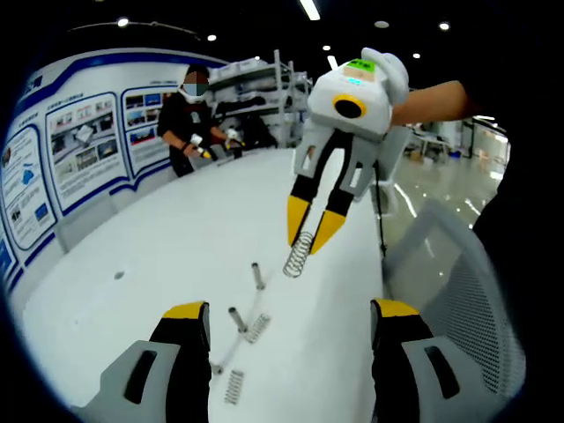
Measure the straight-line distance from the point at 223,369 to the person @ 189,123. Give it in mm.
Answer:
1469 millimetres
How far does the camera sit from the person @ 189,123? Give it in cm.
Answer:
114.5 centimetres
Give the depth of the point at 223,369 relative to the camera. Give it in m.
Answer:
0.183 metres
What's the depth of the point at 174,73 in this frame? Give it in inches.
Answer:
67.1 inches
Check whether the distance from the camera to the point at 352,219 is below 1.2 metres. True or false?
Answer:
True
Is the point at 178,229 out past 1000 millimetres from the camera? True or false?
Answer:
False
